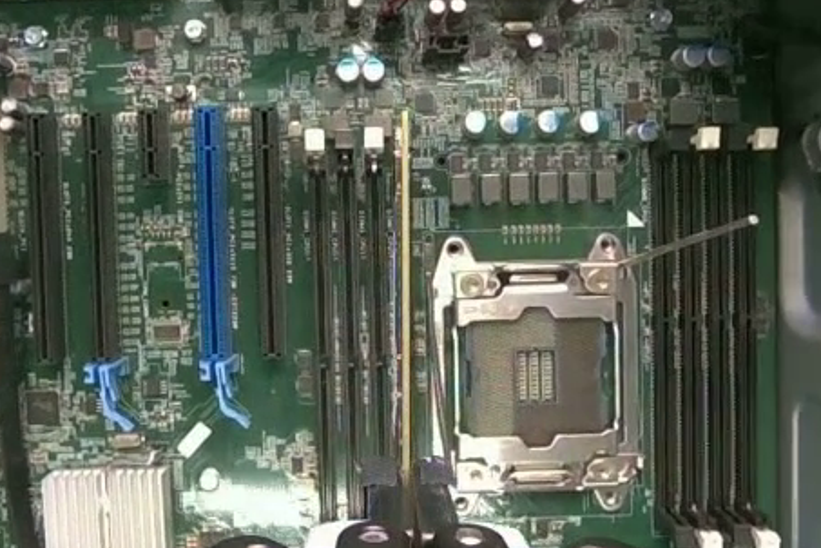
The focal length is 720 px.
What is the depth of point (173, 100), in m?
0.262
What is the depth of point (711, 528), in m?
0.251
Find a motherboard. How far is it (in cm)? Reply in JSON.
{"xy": [330, 242], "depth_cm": 26.1}
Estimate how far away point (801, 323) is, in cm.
25.6
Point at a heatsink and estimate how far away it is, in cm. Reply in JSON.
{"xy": [107, 518], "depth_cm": 25.7}
